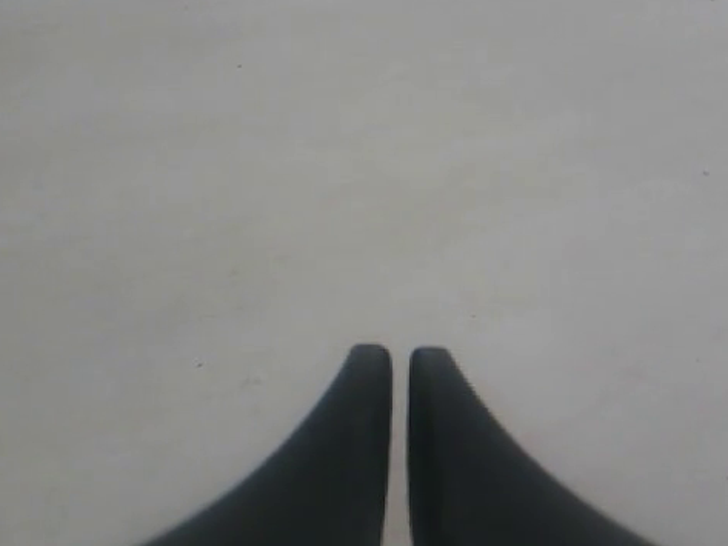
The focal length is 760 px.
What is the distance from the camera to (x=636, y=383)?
0.353 meters

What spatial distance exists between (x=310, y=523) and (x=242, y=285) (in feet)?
1.035

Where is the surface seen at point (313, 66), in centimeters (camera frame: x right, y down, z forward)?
(-3.5, -14.4, 52.4)

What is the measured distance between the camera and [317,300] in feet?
1.230

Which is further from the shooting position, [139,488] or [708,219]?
[708,219]

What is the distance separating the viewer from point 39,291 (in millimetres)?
368

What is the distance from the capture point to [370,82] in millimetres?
518

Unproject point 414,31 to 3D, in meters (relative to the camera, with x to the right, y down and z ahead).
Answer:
(0.039, -0.187, 0.575)

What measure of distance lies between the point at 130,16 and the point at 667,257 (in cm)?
40.4

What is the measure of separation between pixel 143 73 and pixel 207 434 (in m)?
0.278

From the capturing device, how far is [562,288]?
1.292ft

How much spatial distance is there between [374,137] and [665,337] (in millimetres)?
210

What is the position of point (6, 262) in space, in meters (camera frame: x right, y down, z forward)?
(-0.171, -0.006, 0.379)

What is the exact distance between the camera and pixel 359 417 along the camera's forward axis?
9.2cm

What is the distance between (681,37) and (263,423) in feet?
1.591

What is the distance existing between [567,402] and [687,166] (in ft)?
0.715

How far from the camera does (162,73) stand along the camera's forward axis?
1.652 feet

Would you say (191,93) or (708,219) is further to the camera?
(191,93)

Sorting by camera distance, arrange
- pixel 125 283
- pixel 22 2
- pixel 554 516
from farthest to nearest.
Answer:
pixel 22 2
pixel 125 283
pixel 554 516

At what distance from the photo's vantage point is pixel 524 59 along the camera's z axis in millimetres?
559

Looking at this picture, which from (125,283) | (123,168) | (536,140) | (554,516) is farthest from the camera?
(536,140)

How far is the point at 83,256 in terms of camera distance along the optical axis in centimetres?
38.5

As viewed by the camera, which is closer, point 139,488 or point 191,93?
point 139,488
